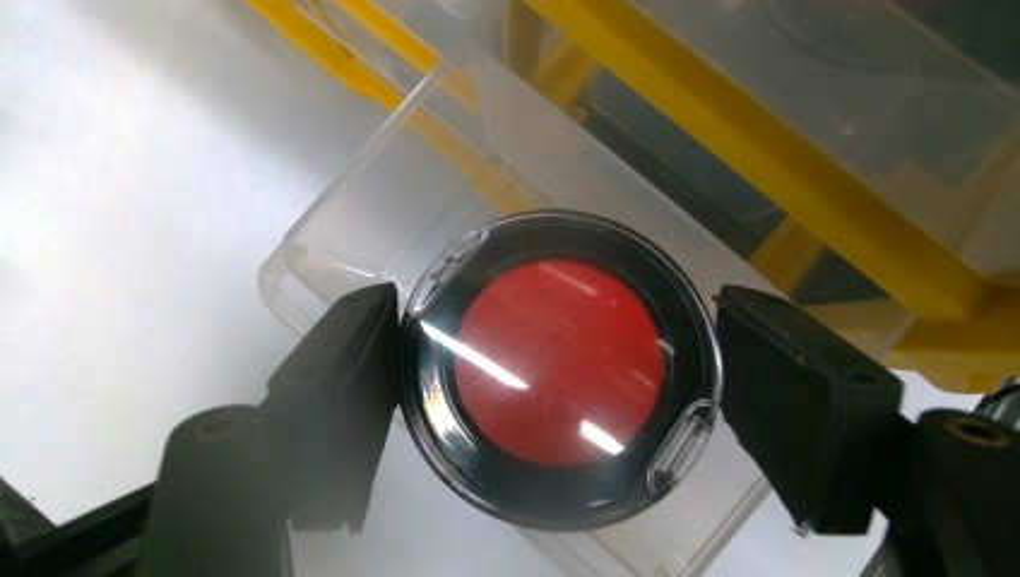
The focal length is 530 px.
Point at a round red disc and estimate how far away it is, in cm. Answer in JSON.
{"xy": [556, 366], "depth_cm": 8.8}
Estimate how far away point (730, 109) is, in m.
0.105
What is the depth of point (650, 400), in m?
0.087
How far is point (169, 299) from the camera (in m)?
0.313
